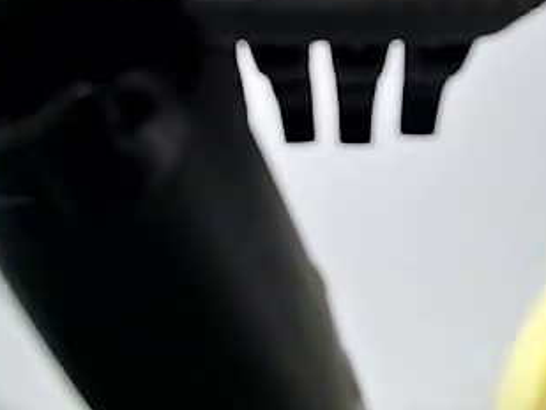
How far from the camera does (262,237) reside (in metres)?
0.07

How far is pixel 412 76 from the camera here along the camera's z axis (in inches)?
5.00

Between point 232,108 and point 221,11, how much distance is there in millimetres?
12

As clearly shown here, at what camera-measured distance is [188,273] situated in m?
0.06

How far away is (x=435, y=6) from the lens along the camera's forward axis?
0.06 meters

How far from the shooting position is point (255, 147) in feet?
0.23

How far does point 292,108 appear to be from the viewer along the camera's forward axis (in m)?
0.15

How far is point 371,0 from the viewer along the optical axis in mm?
58

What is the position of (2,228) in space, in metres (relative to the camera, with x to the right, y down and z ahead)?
(-0.028, 0.002, 0.061)

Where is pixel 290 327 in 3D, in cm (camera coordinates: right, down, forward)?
(0.2, 1.6, 7.1)

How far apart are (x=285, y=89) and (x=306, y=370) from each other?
0.08 metres

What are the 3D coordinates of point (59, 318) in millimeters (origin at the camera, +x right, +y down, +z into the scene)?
(-24, 13, 66)

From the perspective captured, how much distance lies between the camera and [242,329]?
2.67 inches

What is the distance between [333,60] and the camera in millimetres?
130
